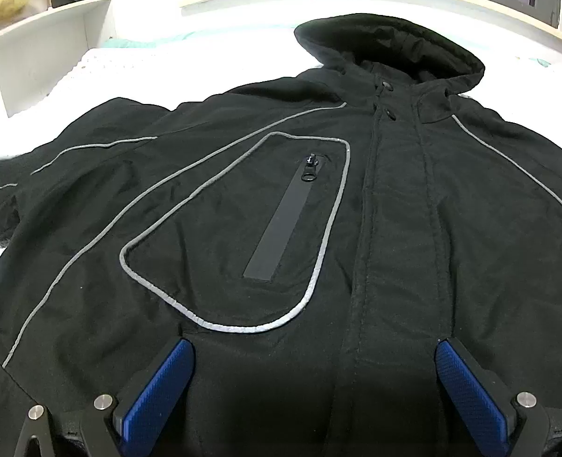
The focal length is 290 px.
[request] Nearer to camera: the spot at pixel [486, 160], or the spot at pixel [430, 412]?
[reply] the spot at pixel [430, 412]
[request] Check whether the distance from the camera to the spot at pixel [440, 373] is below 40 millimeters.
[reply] nope
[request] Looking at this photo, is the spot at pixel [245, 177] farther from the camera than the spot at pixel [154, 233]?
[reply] yep
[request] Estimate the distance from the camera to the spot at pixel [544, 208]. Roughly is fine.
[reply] approximately 136 millimeters
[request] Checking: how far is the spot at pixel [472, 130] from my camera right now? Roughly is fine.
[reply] approximately 218 millimeters
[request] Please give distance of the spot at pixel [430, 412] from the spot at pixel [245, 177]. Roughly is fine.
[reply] approximately 158 millimeters
